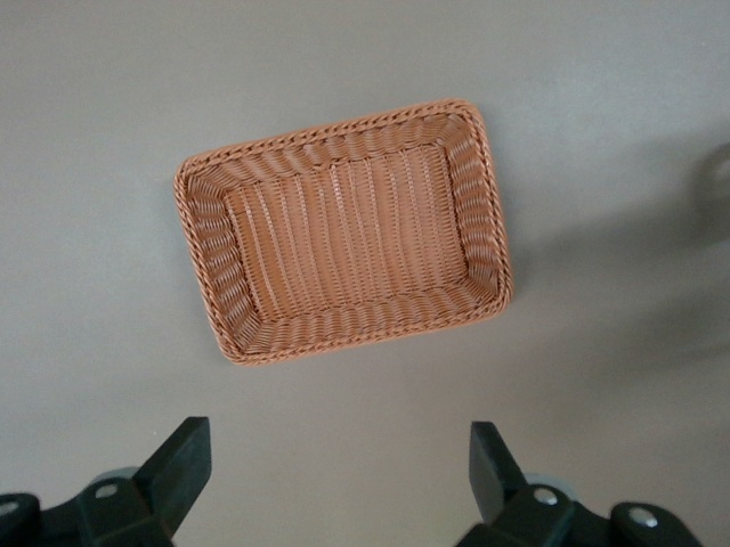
aligned with the basket at column 350, row 233 within 1 inch? No
Along the tool's pointing axis, how far past the tip is the basket at column 350, row 233? Answer in inches. Number only. 15.4
